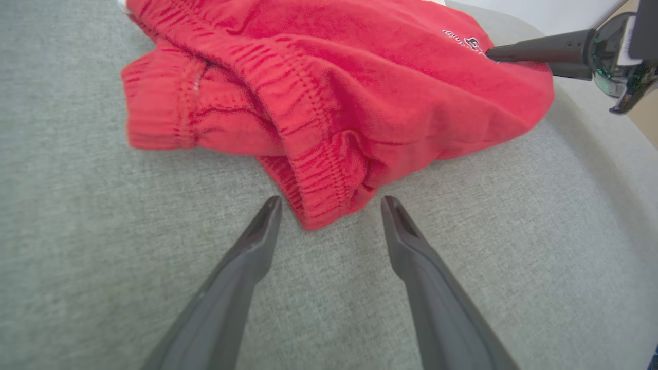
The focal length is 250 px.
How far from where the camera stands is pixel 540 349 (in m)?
0.115

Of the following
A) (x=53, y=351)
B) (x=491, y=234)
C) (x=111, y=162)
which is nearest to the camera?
(x=53, y=351)

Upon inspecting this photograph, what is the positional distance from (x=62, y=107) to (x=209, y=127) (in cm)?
6.8

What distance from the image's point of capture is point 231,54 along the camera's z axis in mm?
83

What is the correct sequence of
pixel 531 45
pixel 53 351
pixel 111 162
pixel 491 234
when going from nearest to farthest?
pixel 53 351 → pixel 111 162 → pixel 491 234 → pixel 531 45

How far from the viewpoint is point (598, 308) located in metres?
0.142

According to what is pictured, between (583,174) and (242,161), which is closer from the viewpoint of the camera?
(242,161)

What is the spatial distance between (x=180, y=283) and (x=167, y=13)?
99 millimetres

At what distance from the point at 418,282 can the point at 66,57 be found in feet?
0.546

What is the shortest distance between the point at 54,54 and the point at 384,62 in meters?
0.143

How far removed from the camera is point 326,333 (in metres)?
0.086

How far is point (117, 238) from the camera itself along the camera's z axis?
79 millimetres

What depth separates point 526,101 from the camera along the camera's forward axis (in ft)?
0.471

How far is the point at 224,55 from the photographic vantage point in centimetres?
8.3

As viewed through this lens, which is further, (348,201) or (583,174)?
(583,174)

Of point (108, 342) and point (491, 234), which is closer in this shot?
point (108, 342)

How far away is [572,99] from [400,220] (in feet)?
1.078

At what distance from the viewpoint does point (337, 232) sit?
0.102m

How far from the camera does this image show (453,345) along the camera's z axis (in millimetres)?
54

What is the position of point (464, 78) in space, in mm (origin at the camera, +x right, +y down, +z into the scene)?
(72, -52, 131)

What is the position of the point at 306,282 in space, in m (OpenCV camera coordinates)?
(-0.008, 0.038, 0.090)

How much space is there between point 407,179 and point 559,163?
15.2 cm

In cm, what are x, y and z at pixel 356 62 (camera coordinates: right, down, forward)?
(1.0, -3.9, 8.6)
